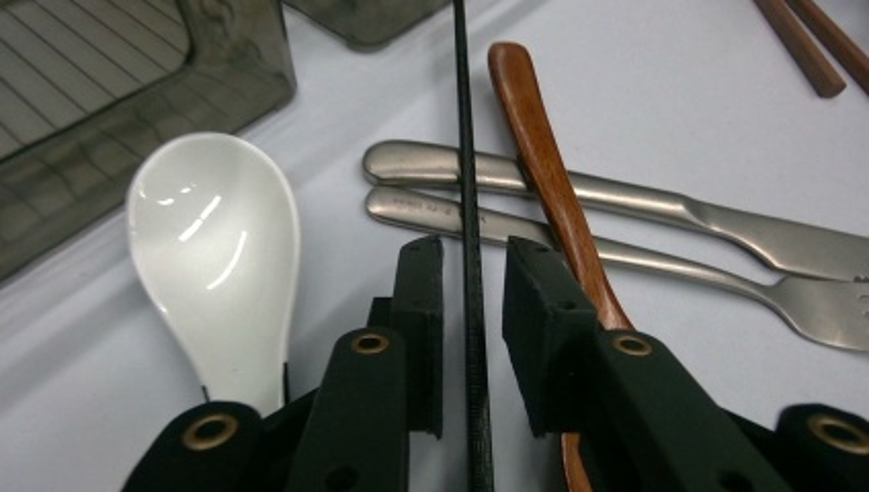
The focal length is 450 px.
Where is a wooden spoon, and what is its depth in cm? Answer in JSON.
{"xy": [511, 66], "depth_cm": 16.2}
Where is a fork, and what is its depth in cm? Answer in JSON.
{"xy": [822, 306], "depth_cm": 13.7}
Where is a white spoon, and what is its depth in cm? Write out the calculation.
Position in the image: (212, 218)
Endpoints: (140, 274), (296, 274)
Span in pixels = 296 − 140 = 156 px
Real span ≈ 3.8 cm
Depth = focal length × real span ÷ span in pixels = 450 × 3.8 ÷ 156 = 11.0 cm
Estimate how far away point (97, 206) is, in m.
0.13
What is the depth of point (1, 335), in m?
0.11
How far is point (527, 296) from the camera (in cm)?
8.3
